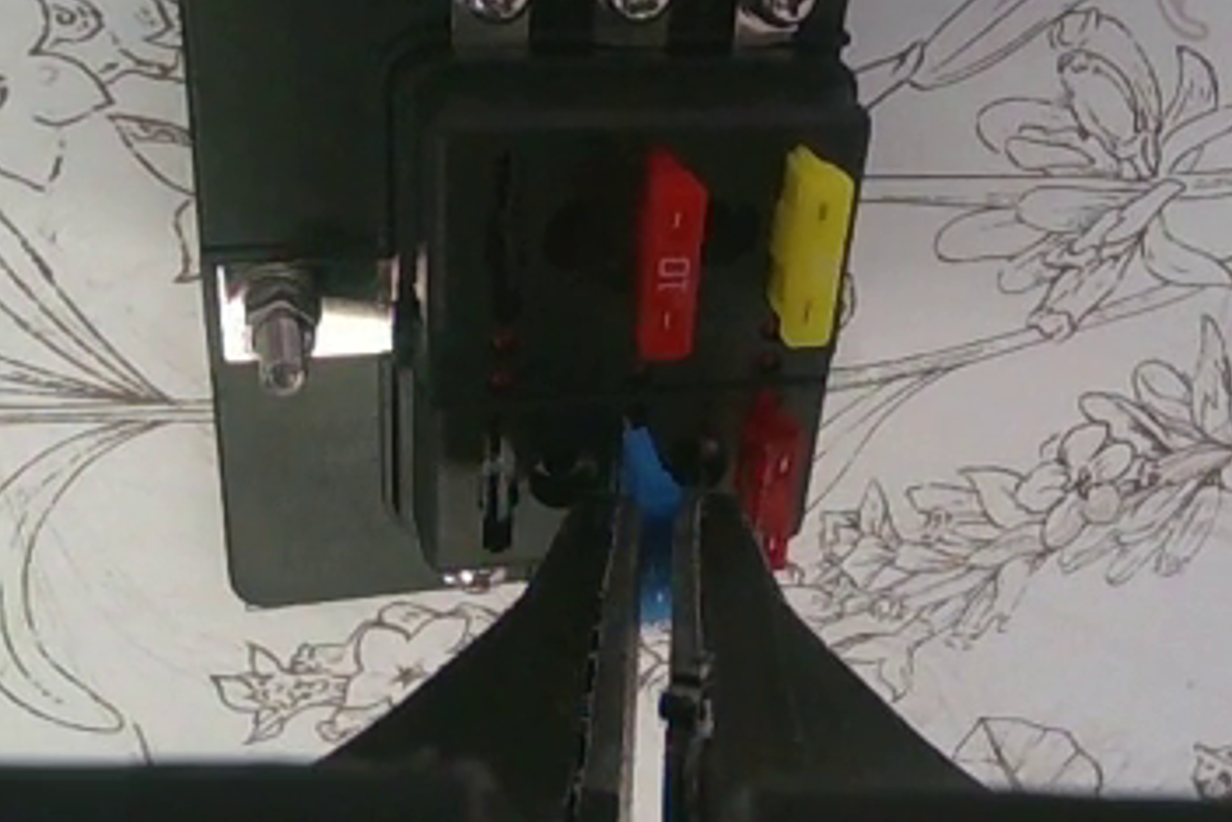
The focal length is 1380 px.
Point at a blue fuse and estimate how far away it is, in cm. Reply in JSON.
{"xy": [652, 459], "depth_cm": 14.7}
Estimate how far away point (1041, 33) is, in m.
0.167
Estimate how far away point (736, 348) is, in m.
0.148
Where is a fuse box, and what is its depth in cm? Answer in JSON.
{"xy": [519, 285], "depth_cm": 14.0}
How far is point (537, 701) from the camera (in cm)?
8.7
